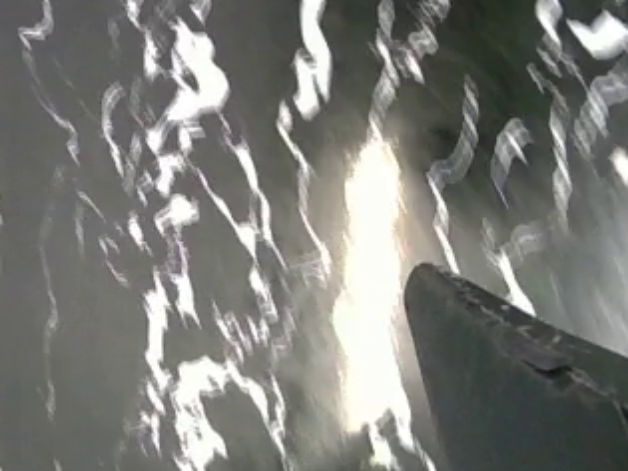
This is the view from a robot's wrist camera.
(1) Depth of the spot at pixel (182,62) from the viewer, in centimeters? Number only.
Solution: 34.1
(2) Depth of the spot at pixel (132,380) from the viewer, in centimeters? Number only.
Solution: 37.5
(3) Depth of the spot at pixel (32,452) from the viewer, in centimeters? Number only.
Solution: 40.0
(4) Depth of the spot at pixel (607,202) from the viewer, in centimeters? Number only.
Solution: 30.1
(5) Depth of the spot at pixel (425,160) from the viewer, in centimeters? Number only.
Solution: 31.7
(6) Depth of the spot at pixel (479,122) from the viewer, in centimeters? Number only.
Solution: 30.9
